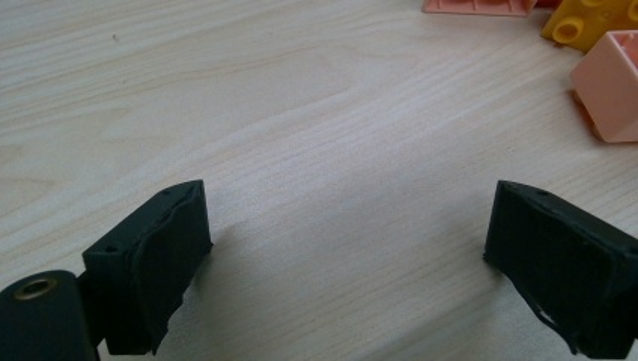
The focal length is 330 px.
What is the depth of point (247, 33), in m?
0.15
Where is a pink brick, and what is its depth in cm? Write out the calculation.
Pixel: (613, 91)
Edges: (604, 35), (604, 140)
Size in pixels = 140 - 35 = 105 px
Actual size ≈ 3.5 cm
Depth = focal length * actual size / size in pixels = 330 * 3.5 / 105 = 11.0 cm
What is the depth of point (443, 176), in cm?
11.2
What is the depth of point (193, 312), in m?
0.09
